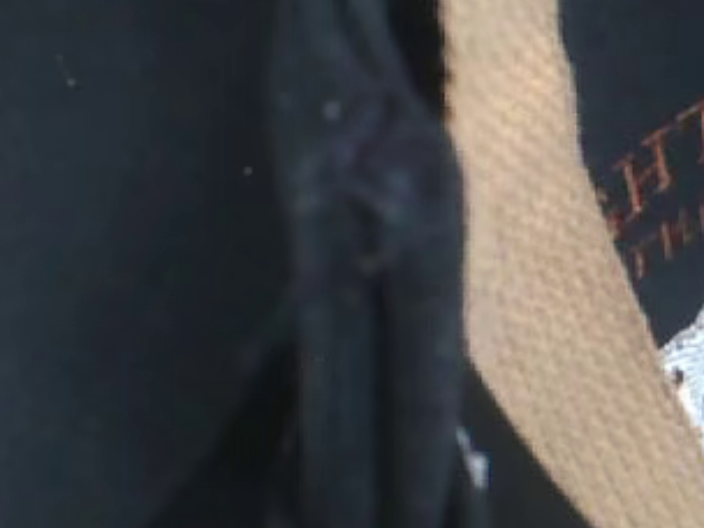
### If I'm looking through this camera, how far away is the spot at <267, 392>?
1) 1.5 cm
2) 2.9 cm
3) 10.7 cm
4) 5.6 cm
3) 10.7 cm

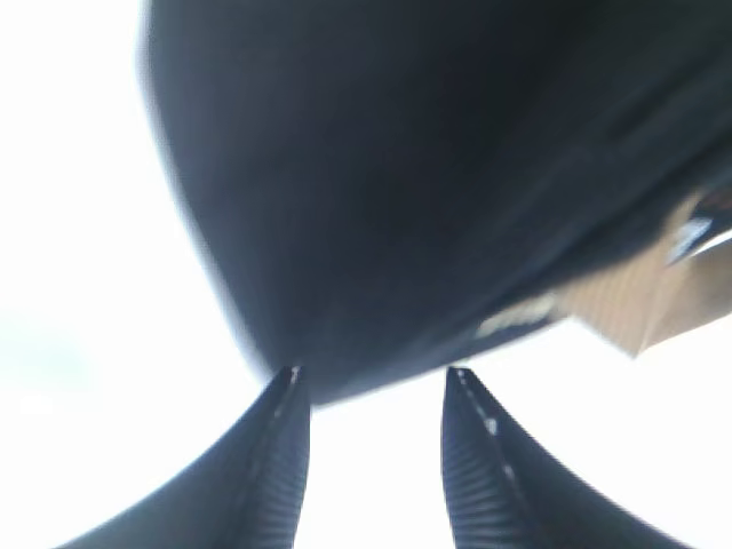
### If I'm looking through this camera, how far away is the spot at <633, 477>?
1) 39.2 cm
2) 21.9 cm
2) 21.9 cm

